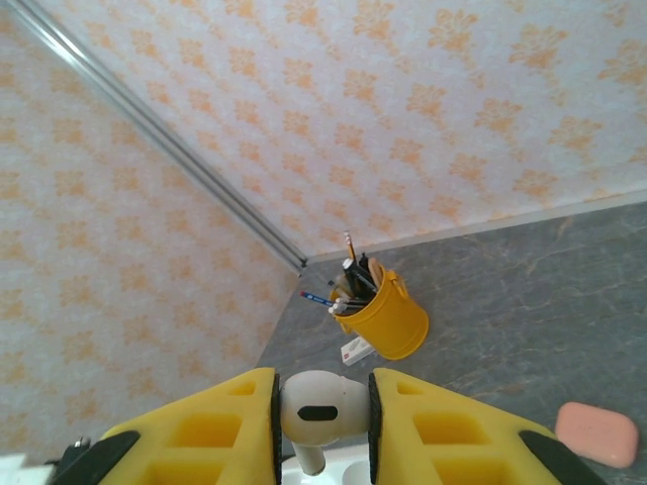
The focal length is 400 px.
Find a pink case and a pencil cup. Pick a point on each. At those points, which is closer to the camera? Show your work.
Pink case: at (596, 433), depth ≈ 34.0 cm
Pencil cup: at (391, 322), depth ≈ 52.6 cm
Comparison: 34.0 < 52.6
Closer: pink case
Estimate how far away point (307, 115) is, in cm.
63.6
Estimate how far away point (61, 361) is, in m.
0.635
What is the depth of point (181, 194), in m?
0.822
